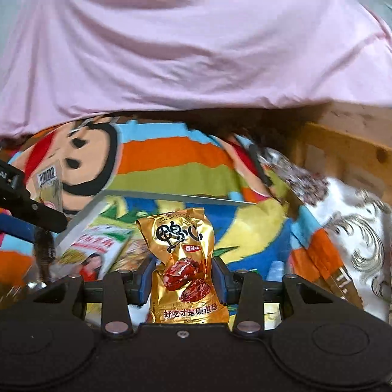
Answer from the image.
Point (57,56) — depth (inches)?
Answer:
About 25 in
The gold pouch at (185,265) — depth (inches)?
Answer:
About 5 in
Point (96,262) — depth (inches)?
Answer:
About 11 in
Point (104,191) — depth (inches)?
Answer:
About 17 in
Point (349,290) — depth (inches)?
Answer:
About 7 in
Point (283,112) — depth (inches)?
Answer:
About 25 in
